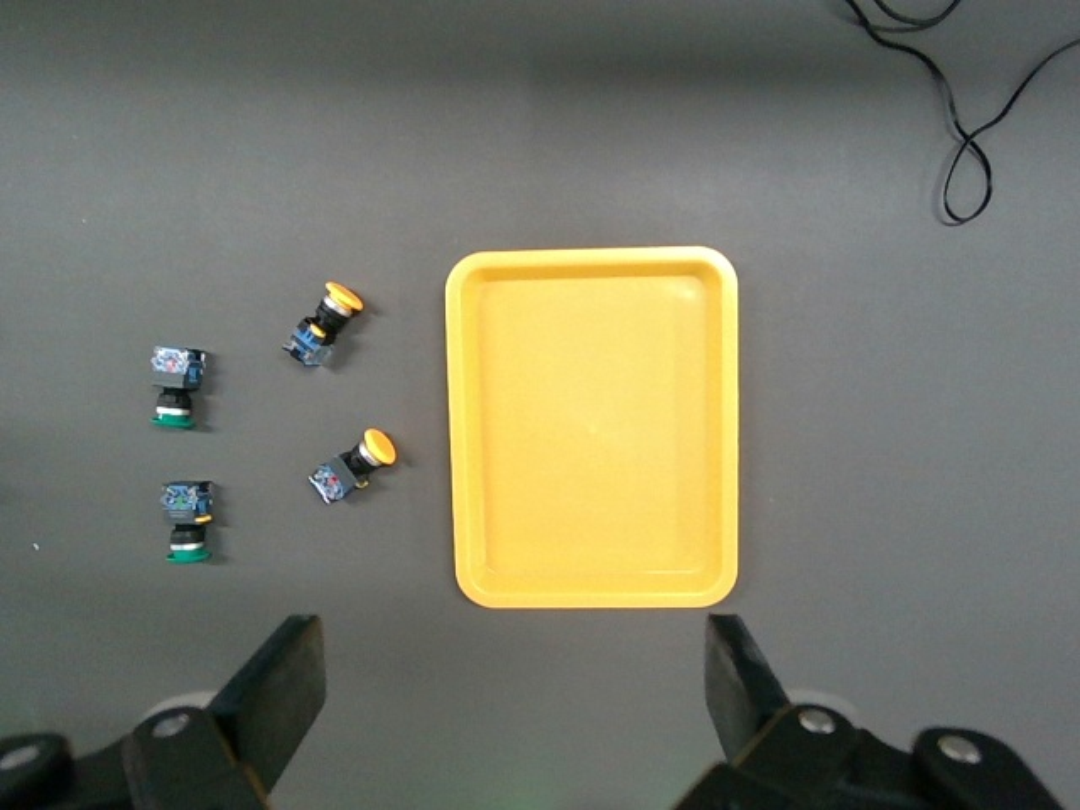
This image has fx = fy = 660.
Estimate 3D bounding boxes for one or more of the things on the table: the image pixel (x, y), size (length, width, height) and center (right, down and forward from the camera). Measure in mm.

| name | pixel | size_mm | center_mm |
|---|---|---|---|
| small motor with yellow cap | [313, 340] | [81, 35, 35] | [-202, -76, 623] |
| small motor with yellow cap | [340, 476] | [85, 40, 30] | [-178, 60, 635] |
| yellow tray | [593, 394] | [329, 262, 30] | [50, 25, 615] |

